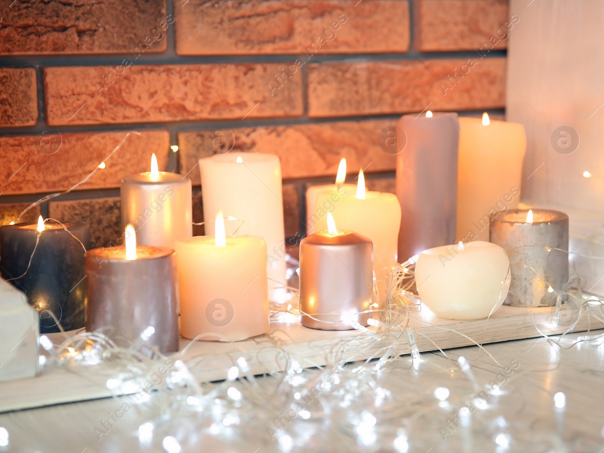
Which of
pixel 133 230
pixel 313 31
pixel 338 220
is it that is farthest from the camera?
pixel 313 31

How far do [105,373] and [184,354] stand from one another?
0.27 feet

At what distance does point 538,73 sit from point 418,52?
20 cm

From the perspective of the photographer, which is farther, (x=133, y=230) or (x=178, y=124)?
(x=178, y=124)

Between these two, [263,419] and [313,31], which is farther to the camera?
[313,31]

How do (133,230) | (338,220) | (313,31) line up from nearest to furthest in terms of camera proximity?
(133,230) < (338,220) < (313,31)

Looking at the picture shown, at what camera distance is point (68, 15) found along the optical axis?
914 mm

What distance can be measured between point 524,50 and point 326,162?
1.27 feet

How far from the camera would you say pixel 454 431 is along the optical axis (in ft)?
1.92

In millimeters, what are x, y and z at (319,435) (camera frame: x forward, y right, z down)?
(581, 15, 182)

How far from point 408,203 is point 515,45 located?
0.41 m

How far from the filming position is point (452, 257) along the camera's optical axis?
0.79m

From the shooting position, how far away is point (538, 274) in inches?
33.9

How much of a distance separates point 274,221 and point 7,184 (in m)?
0.37

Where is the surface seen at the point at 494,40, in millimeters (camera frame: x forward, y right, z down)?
(1160, 334, -323)

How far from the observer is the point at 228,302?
2.42 ft

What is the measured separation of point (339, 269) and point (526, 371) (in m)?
0.23

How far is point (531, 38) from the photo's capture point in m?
1.10

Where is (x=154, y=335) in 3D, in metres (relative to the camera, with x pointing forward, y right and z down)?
(0.69, -0.15, 0.11)

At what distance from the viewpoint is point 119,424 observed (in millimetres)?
608

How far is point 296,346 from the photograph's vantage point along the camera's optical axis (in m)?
0.73

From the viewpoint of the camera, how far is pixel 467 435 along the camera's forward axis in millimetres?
577

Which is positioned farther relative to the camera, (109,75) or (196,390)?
(109,75)
